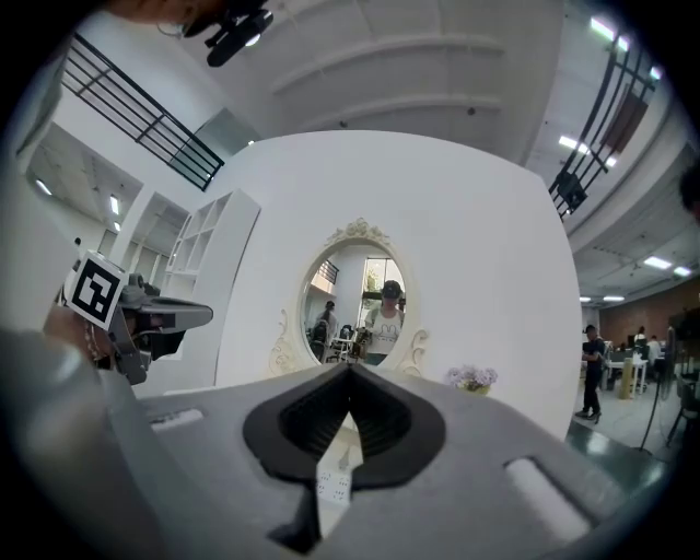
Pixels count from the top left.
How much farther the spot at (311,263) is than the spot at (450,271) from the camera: nineteen centimetres.
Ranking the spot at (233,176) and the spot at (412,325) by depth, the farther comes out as the spot at (233,176).
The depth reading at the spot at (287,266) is eighty-four centimetres.
